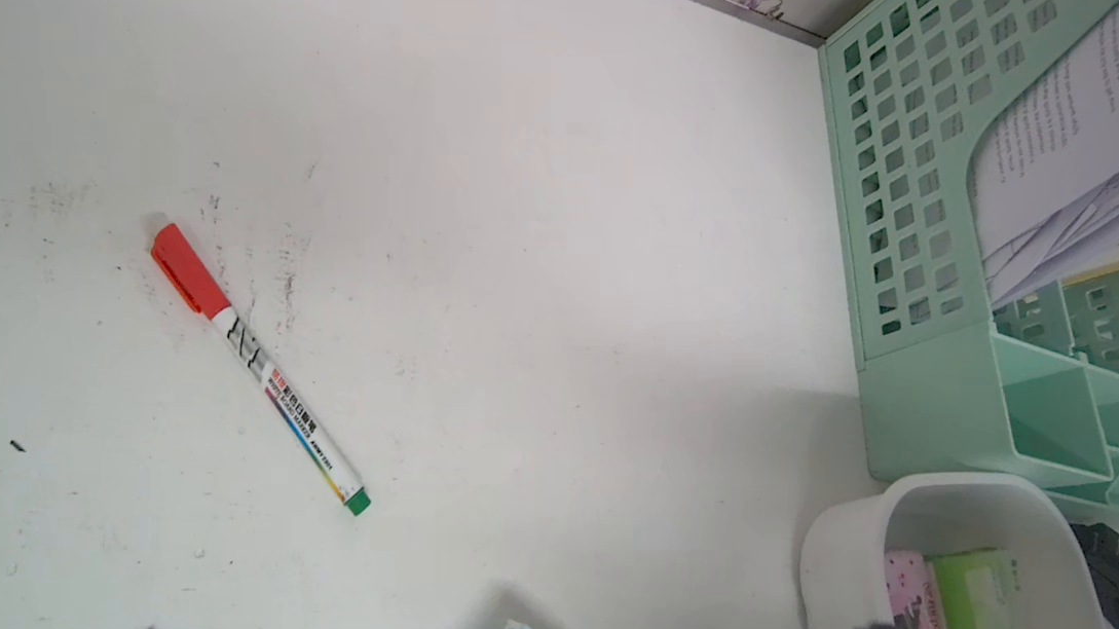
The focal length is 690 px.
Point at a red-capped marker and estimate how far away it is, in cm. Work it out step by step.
Position in the image: (257, 366)
Endpoints: (158, 233), (362, 511)
Size in pixels = sqrt((362 - 158)^2 + (511 - 233)^2) = 345 px
Actual size: about 14.2 cm
Distance from the camera = focal length * actual size / size in pixels = 690 * 14.2 / 345 = 28.4 cm
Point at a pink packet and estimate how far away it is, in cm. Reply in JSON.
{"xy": [916, 603], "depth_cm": 36.7}
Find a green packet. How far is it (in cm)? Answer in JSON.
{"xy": [982, 603], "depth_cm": 38.2}
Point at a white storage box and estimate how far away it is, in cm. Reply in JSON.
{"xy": [845, 546], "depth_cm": 35.5}
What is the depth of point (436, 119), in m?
0.387
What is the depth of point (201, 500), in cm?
27.9
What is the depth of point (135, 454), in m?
0.275
